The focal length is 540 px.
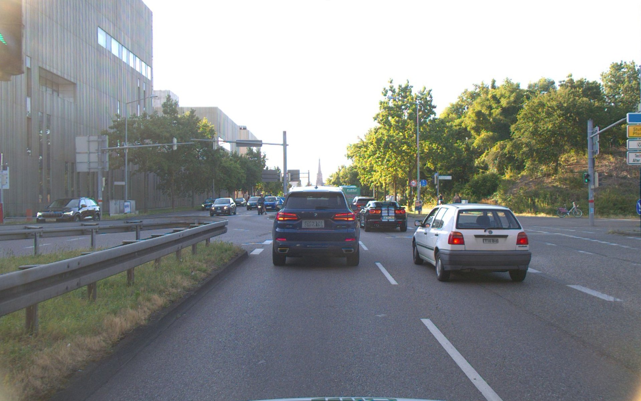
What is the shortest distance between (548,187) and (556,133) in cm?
465

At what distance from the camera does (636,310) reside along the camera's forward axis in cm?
771

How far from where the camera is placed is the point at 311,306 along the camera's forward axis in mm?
7911

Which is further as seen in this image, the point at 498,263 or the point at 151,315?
the point at 498,263

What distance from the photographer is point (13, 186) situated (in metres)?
42.0

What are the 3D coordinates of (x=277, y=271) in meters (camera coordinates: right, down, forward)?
(-1.03, 1.52, 11.57)

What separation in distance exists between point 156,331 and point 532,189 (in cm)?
4665

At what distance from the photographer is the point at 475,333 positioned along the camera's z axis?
6514 millimetres

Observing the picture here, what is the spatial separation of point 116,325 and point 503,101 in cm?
6248

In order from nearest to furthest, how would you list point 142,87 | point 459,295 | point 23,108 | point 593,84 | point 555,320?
1. point 555,320
2. point 459,295
3. point 23,108
4. point 593,84
5. point 142,87

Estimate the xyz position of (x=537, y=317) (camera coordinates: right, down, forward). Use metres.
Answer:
(2.83, 1.53, 7.21)

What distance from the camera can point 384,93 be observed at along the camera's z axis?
54378 mm

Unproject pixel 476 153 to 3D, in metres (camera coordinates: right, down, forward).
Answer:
(20.24, -5.51, 72.21)

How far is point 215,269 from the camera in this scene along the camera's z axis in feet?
34.4

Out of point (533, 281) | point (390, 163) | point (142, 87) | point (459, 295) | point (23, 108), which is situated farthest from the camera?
point (142, 87)

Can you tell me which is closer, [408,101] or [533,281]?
[533,281]

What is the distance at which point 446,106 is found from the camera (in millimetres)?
77629

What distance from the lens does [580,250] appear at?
15.6 meters

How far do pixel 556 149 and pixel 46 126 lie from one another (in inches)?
1770

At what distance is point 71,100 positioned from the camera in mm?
53317

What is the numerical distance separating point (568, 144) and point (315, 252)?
42.8m

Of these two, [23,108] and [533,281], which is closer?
[533,281]

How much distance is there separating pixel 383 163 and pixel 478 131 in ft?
40.3
